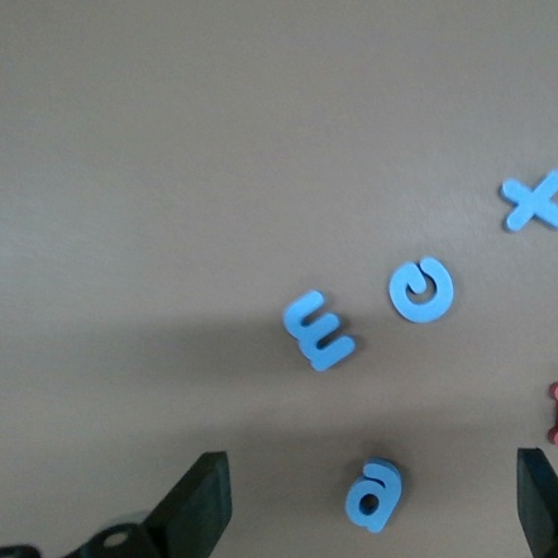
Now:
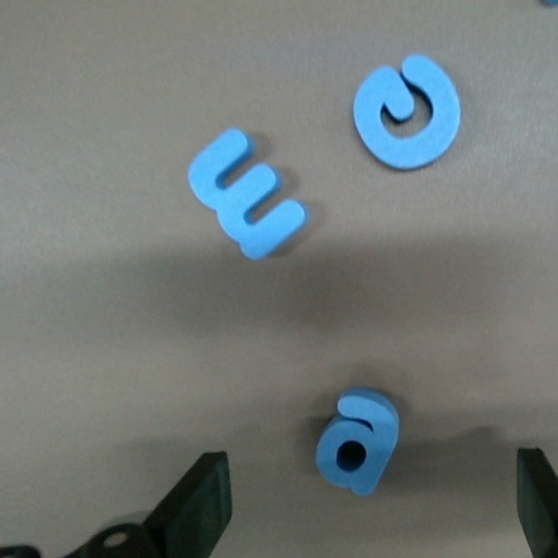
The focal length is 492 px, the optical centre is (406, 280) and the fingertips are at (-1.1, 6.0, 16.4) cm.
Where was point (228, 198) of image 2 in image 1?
[307, 332]
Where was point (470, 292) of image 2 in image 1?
[453, 399]
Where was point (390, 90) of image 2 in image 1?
[412, 276]
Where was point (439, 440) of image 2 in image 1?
[427, 497]
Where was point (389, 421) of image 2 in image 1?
[395, 482]
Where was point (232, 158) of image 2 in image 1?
[312, 308]
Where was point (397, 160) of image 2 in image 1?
[413, 316]
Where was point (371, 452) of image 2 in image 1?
[382, 502]
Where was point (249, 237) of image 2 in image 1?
[318, 357]
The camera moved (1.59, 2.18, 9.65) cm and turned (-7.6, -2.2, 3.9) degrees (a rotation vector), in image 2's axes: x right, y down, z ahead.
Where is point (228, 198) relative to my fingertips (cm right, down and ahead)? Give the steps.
In image 1: (307, 332)
Lens distortion: small
With the camera's turn undone = (307, 332) rotated by (7.6, 2.2, -3.9) degrees = (329, 272)
Shift in x = 329 - 228 = 101 px
Pixels from centre = 329 - 406 = -77 px
Depth = (focal length * move right - pixels from centre * move ahead) / shift = (492 * 1.59 - (-77) * 9.65) / 101 = (782.28 - (-743.05)) / 101 = 1525.33 / 101 = 15.1 cm
Right of the camera = (x - centre x) * depth / focal length = (228 - 406) * 15.1 / 492 = -5.5 cm
Down from the camera = (y - centre y) * depth / focal length = (198 - 280) * 15.1 / 492 = -2.5 cm
From the fingertips = (right, down, depth) - fingertips = (-5.5, -2.5, 15.1) - (-1.1, 6.0, 16.4) = (-4.4, -8.5, -1.3) cm
Is that point where the fingertips would close? no
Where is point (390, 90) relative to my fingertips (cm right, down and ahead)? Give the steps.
In image 1: (412, 276)
Lens distortion: small
With the camera's turn undone = (412, 276) rotated by (7.6, 2.2, -3.9) degrees = (429, 209)
Shift in y = 209 - 90 = 119 px
Pixels from centre = 209 - 280 = -71 px
Depth = (focal length * move down - pixels from centre * move ahead) / shift = (492 * 2.18 - (-71) * 9.65) / 119 = (1072.56 - (-685.15)) / 119 = 1757.71 / 119 = 14.8 cm
Right of the camera = (x - centre x) * depth / focal length = (390 - 406) * 14.8 / 492 = -0.5 cm
Down from the camera = (y - centre y) * depth / focal length = (90 - 280) * 14.8 / 492 = -5.7 cm
From the fingertips = (right, down, depth) - fingertips = (-0.5, -5.7, 14.8) - (-1.1, 6.0, 16.4) = (0.6, -11.7, -1.6) cm
Is that point where the fingertips would close? no
